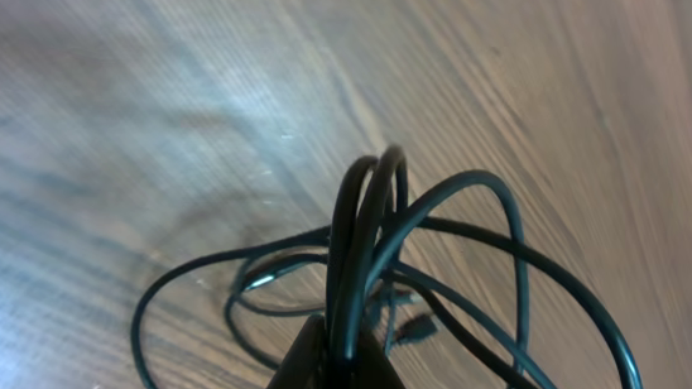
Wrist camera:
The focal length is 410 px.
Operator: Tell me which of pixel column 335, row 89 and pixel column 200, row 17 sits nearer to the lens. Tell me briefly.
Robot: Pixel column 200, row 17 sits closer.
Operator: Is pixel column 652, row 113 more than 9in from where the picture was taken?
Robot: Yes.
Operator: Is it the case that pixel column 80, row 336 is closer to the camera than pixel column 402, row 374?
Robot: Yes.
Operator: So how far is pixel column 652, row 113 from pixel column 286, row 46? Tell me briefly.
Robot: The distance is about 17.3in.
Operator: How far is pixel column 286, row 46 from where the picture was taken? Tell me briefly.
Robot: The camera is 10.0in from pixel column 286, row 46.
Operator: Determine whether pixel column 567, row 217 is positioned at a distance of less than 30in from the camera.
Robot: Yes.
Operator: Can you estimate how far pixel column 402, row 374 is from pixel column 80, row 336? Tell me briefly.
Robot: The distance is about 9.7in.
